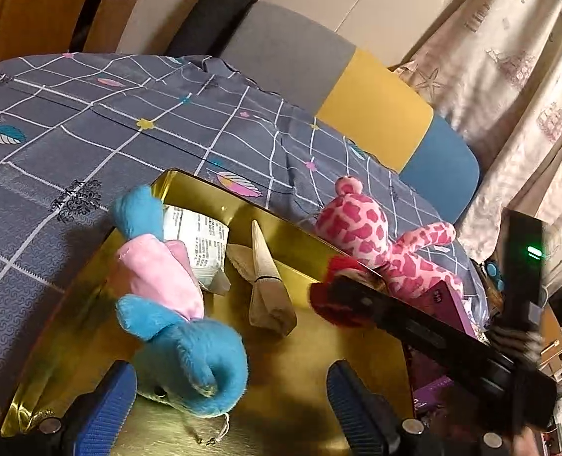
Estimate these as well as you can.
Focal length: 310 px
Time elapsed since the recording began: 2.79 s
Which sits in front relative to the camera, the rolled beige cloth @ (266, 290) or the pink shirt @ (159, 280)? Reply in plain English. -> Measured from the camera, the closer of the rolled beige cloth @ (266, 290) and the pink shirt @ (159, 280) is the pink shirt.
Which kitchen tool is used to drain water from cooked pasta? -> A colander
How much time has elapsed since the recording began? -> 2.79 s
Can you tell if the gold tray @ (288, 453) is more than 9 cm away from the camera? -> Yes
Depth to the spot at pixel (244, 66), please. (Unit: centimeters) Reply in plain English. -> The z-distance from the camera to the spot at pixel (244, 66) is 92.5 cm.
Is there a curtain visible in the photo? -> Yes, at the upper right.
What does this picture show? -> A black gripper holds a blurry red item over a shiny gold tray containing a blue and pink soft toy, a white packet and a rolled beige cloth, with a pink spotted toy lying beyond the tray.
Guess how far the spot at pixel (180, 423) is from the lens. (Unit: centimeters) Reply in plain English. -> The camera's distance to the spot at pixel (180, 423) comes out to 16.0 cm.
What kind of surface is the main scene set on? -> It is set on what looks like a bed with a dark grey-blue sheet patterned with white lines and colourful leaves.
